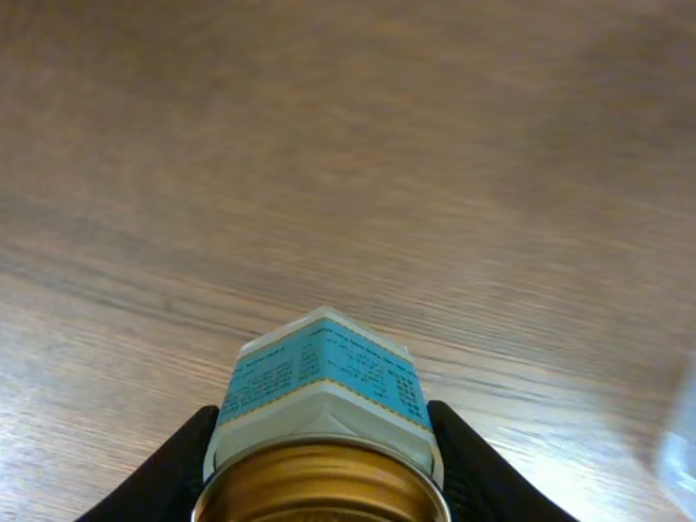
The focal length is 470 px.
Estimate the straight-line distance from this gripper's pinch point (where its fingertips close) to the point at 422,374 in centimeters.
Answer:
13.0

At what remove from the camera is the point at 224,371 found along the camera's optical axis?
211 millimetres

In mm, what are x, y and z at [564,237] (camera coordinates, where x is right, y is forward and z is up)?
(96, 212, 11)

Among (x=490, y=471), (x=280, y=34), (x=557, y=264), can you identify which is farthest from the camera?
(x=557, y=264)

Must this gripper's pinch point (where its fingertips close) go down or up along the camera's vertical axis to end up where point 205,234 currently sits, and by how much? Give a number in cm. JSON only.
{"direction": "up", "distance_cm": 4.5}

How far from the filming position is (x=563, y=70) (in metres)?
0.200

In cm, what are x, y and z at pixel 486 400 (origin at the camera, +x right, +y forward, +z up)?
(6.4, 22.2, -6.5)

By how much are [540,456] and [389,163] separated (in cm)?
15.7

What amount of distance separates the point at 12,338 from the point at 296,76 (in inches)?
6.66

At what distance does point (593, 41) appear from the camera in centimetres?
19.9

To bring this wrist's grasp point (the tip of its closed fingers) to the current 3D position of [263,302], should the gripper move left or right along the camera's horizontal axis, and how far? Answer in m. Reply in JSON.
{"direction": "left", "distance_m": 0.033}

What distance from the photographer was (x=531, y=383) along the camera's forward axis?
0.223 metres

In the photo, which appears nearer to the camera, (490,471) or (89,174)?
(490,471)

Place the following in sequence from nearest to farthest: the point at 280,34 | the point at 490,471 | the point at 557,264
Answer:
the point at 490,471
the point at 280,34
the point at 557,264

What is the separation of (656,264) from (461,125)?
0.110 meters

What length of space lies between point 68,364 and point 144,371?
0.110ft

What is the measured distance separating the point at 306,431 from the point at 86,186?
0.557 ft

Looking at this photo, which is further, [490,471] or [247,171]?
[247,171]

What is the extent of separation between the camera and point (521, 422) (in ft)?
0.740

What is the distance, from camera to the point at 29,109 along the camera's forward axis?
187mm

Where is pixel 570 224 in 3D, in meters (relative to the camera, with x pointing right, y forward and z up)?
(0.098, 0.212, 0.016)

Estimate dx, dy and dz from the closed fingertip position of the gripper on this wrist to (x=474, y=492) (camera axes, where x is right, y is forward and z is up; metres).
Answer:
(0.022, -0.030, 0.002)

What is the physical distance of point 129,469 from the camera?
216mm

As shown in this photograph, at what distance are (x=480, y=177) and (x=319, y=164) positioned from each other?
70 mm

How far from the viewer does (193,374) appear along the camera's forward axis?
0.210 meters

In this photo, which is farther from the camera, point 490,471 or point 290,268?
point 290,268

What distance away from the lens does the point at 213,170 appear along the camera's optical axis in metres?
0.197
